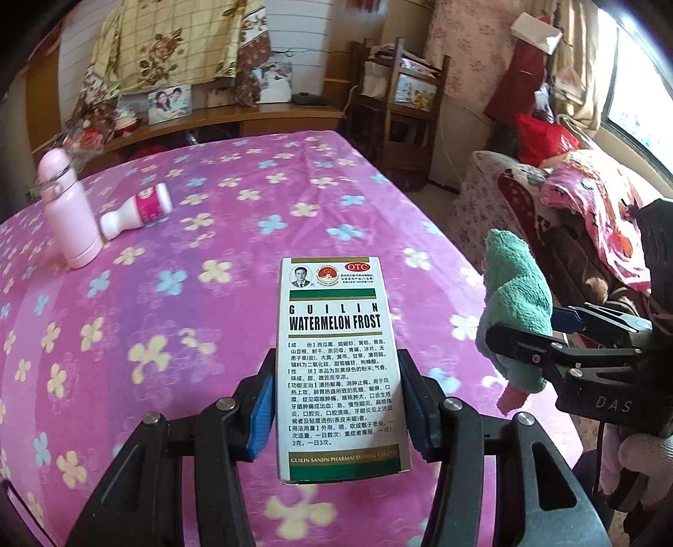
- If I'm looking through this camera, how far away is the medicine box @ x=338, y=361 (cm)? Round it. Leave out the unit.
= 10
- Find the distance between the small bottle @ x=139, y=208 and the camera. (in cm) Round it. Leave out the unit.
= 26
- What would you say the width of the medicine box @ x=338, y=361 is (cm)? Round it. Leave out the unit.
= 5
